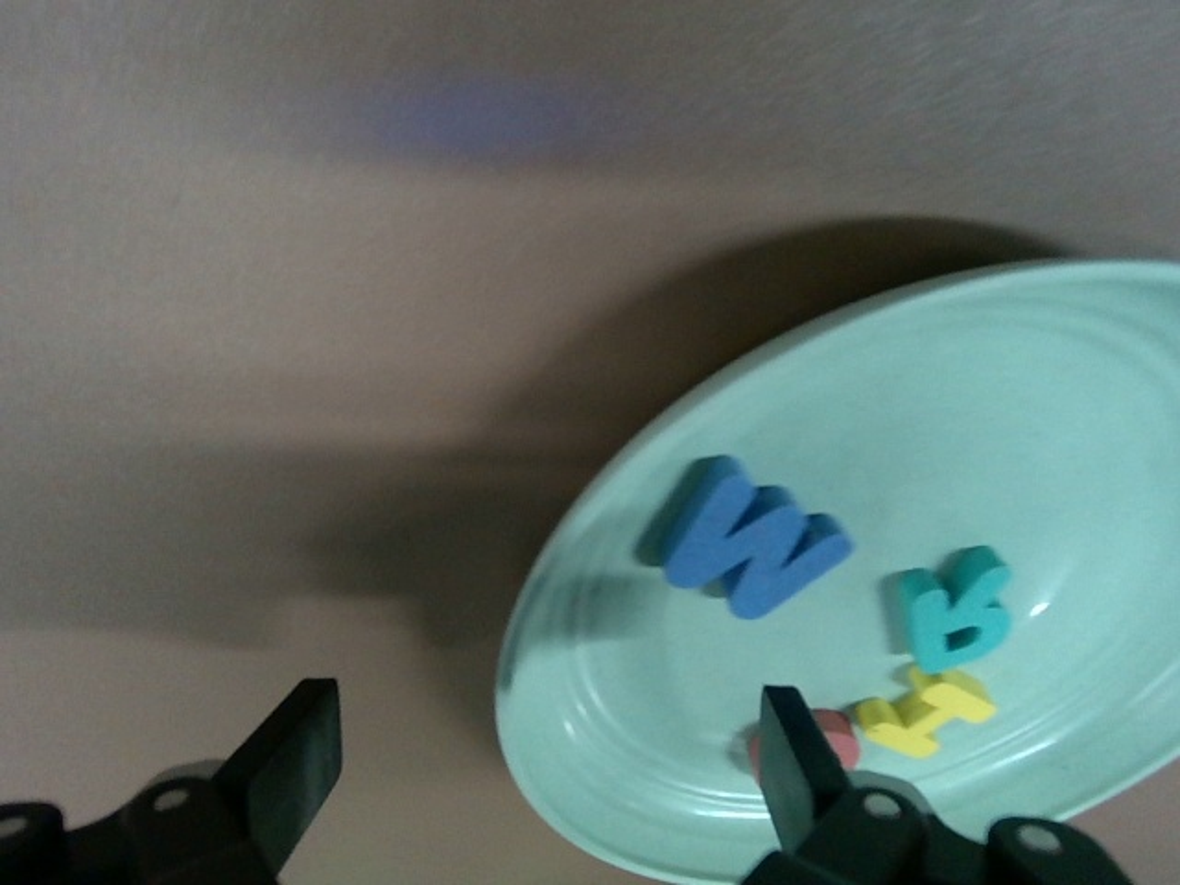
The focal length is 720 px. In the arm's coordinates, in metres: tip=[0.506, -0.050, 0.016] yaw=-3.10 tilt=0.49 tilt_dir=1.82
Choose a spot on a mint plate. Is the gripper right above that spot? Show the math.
Mint plate: pixel (1031, 369)
Spot straight below the gripper: (548, 691)
Error right in the picture ≈ 0.105 m
Error up in the picture ≈ 0.074 m
Picture right, in the arm's axes = (cos(yaw), sin(yaw)) = (cos(-3.10), sin(-3.10)) = (-0.999, -0.042)
Picture up, in the arm's axes = (-sin(yaw), cos(yaw)) = (0.042, -0.999)
Move = error right * picture right + error up * picture up = 0.105 * (-0.999, -0.042) + 0.074 * (0.042, -0.999) = (-0.102, -0.078) m
Goal = tip + move = (0.506, -0.050) + (-0.102, -0.078) = (0.404, -0.128) m
Length of the move = sqrt((-0.102)^2 + (-0.078)^2) = 0.128 m
Lined up (within 0.02 m)? 0.128 >= 0.02, so no
